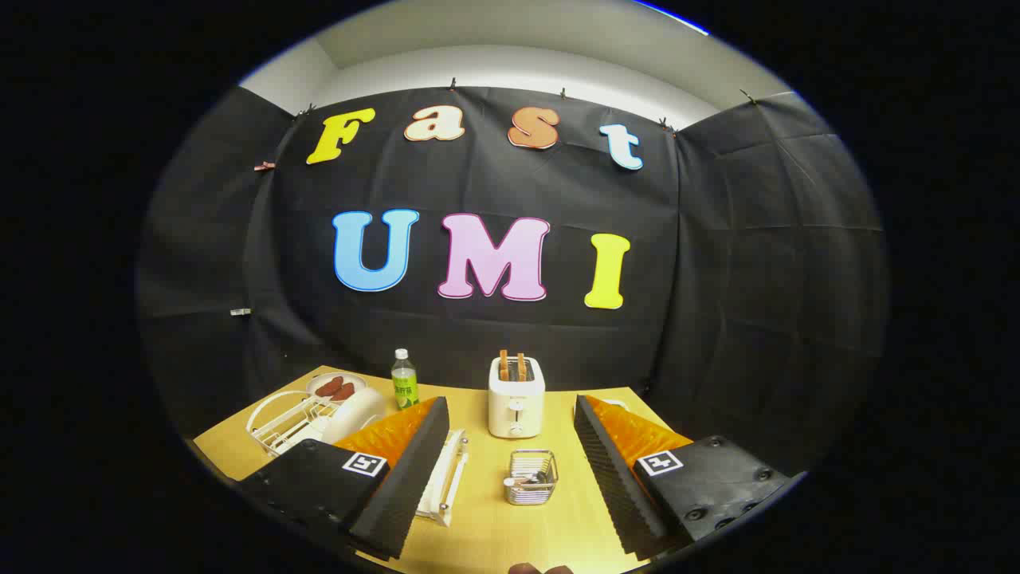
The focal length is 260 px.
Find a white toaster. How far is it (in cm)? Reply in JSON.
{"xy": [516, 395], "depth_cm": 50.4}
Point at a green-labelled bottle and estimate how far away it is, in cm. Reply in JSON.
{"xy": [403, 380], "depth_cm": 54.4}
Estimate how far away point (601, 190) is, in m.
0.885
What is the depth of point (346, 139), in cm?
68.2
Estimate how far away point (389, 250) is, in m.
0.762
